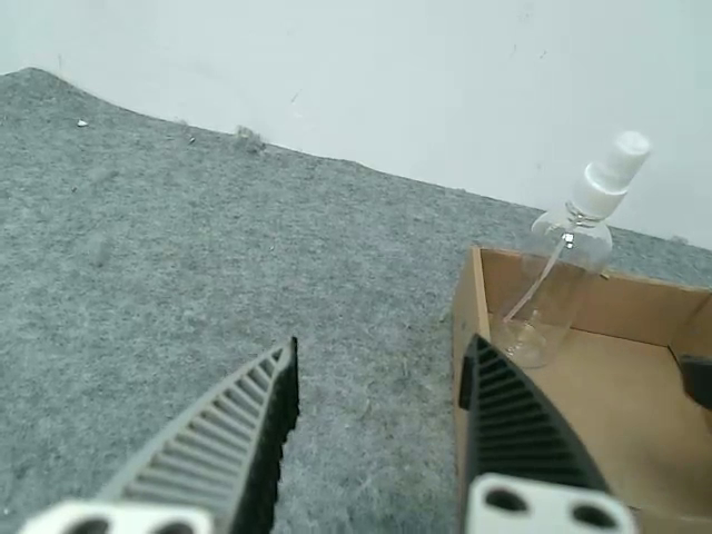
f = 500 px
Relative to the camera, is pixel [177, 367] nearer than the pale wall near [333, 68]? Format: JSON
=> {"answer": true}
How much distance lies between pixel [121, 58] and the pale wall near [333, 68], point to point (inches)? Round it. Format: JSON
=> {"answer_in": 10}
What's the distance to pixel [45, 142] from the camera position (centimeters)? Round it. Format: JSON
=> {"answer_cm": 52}
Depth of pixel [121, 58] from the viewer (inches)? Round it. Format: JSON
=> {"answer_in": 23}
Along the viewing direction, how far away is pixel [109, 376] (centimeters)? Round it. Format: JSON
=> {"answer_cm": 34}
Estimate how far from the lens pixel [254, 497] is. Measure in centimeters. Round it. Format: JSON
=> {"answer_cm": 8}
